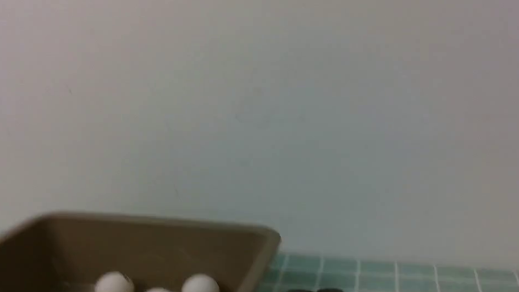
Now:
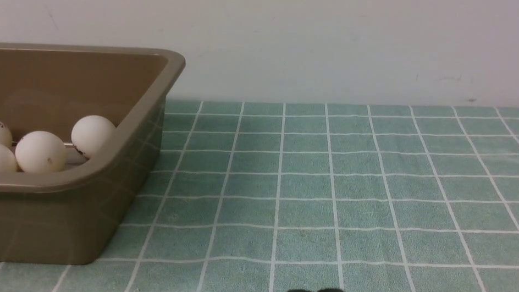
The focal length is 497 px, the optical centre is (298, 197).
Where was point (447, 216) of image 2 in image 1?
out of view
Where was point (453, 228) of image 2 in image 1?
out of view
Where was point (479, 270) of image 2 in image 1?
out of view
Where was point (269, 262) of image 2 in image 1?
out of view
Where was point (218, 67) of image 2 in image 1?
[302, 227]
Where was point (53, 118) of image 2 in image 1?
[168, 273]
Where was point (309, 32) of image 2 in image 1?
[381, 204]
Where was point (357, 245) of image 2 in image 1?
out of view
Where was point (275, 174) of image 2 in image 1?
out of view
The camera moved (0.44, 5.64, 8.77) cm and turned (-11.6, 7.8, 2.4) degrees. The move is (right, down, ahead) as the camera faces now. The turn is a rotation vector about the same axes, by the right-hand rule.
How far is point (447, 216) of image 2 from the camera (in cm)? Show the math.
In image 1: out of view, so can't triangulate
Depth ≈ 41.6 cm
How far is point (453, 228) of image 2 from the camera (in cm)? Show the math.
In image 1: out of view, so can't triangulate
Depth ≈ 40.4 cm
